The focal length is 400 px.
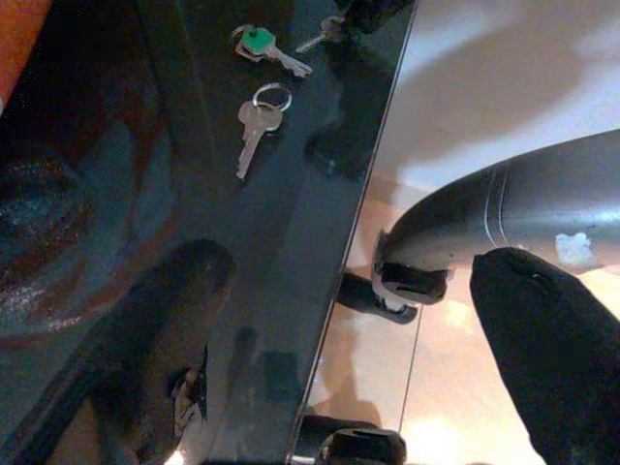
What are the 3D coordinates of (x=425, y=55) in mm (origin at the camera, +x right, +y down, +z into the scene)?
(157, -247, 550)

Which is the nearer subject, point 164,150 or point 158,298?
point 158,298

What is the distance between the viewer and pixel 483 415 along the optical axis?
884 millimetres

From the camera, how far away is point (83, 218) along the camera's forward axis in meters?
0.224

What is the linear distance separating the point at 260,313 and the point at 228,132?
114 mm

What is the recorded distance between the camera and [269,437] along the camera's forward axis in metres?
0.204

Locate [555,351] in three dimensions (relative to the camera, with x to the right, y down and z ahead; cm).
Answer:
(4.4, 2.2, 7.1)

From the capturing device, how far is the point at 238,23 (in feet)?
0.900

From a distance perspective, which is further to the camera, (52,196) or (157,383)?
(52,196)

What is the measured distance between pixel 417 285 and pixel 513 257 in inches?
17.82

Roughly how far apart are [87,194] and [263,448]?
0.172 m

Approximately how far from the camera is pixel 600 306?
71mm

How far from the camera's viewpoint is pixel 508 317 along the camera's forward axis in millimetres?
85

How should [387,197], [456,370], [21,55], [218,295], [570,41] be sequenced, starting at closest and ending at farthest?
[218,295] < [21,55] < [570,41] < [456,370] < [387,197]

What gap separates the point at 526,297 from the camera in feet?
0.263

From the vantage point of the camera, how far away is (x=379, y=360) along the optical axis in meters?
0.900

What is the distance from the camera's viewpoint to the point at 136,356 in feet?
0.202

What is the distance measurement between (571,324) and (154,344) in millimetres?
72

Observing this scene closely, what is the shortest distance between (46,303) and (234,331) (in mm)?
102

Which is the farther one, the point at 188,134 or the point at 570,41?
the point at 570,41

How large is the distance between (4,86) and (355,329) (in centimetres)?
80.5

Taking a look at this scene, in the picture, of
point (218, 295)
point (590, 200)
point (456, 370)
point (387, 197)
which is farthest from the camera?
point (387, 197)

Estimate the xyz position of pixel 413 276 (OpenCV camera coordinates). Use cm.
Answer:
(13.2, 5.9, 52.5)
